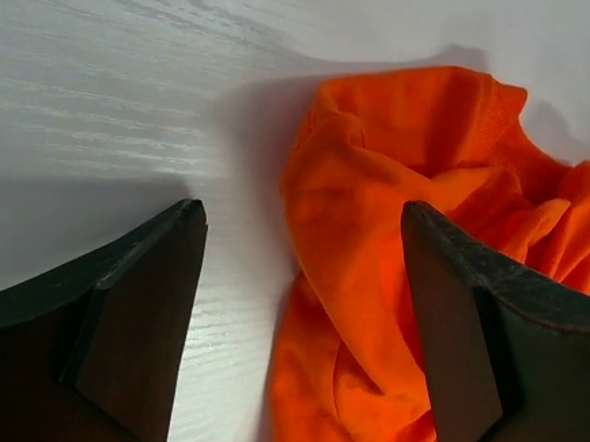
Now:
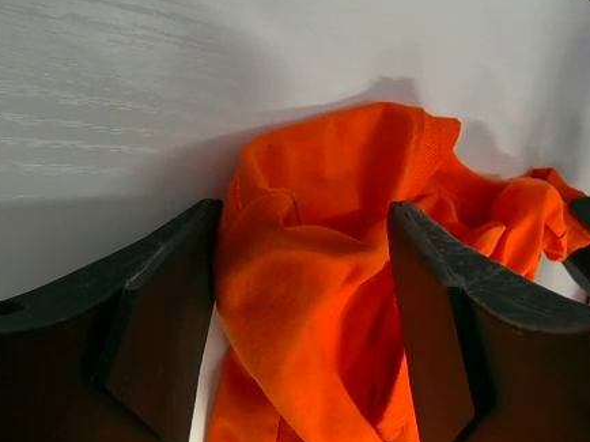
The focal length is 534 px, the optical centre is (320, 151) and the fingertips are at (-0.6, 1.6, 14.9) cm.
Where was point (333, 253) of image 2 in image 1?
[397, 187]
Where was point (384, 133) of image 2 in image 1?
[451, 95]
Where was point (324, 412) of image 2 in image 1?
[379, 338]
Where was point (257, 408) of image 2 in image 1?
[320, 333]
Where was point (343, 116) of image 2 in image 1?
[412, 74]
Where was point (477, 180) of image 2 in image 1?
[544, 160]
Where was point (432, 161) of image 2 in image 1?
[498, 125]
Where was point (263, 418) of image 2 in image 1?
[324, 343]
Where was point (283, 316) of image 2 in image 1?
[345, 235]
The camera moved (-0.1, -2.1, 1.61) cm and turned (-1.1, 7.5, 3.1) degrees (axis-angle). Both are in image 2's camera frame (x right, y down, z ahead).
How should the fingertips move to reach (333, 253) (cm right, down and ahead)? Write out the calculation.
Same point in image 1: (397, 187)
Lens distortion: small
Without the rotation = (397, 187) rotated by (1.1, -7.5, -3.1) degrees = (328, 174)
Disparity in y = 174 - 253 = -79 px
Pixels from centre = 174 - 151 = 23 px
Depth = (focal length × move down - pixels from centre × move ahead) / disparity = (534 × (-2.1) - 23 × 1.61) / (-79) = (-1121.4 - 37.03) / (-79) = -1158.43 / (-79) = 14.7 cm
Right of the camera = (x - centre x) × depth / focal length = (333 - 320) × 14.7 / 534 = 0.4 cm
Down from the camera = (y - centre y) × depth / focal length = (253 - 151) × 14.7 / 534 = 2.8 cm
From the fingertips = (right, down, depth) - fingertips = (0.4, 2.8, 14.7) - (-0.6, 1.6, 14.9) = (1.0, 1.2, -0.2) cm
If I closed now, would that point be between the fingertips? yes
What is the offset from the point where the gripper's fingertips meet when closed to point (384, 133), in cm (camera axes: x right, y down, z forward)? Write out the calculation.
Same point in image 1: (451, 95)
Lens distortion: small
Without the rotation = (451, 95) rotated by (1.1, -7.5, -3.1) degrees = (376, 81)
Disparity in y = 81 - 133 = -52 px
Pixels from centre = 81 - 151 = -70 px
Depth = (focal length × move down - pixels from centre × move ahead) / disparity = (534 × (-2.1) - (-70) × 1.61) / (-52) = (-1121.4 - (-112.7)) / (-52) = -1008.7 / (-52) = 19.4 cm
Right of the camera = (x - centre x) × depth / focal length = (384 - 320) × 19.4 / 534 = 2.3 cm
Down from the camera = (y - centre y) × depth / focal length = (133 - 151) × 19.4 / 534 = -0.7 cm
From the fingertips = (right, down, depth) - fingertips = (2.3, -0.7, 19.4) - (-0.6, 1.6, 14.9) = (2.9, -2.3, 4.5) cm
If I closed now, would that point be between the fingertips? no
